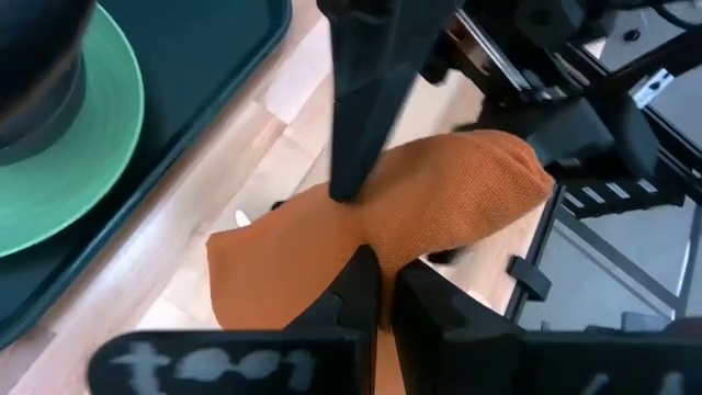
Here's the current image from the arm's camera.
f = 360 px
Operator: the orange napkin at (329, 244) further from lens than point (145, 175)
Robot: no
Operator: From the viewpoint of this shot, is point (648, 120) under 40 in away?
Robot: yes
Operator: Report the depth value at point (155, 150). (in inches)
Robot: about 12.7 in
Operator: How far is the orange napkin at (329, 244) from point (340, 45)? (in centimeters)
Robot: about 7.0 cm
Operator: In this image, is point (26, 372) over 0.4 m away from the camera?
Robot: no
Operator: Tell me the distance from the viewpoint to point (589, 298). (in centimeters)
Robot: about 159.9 cm
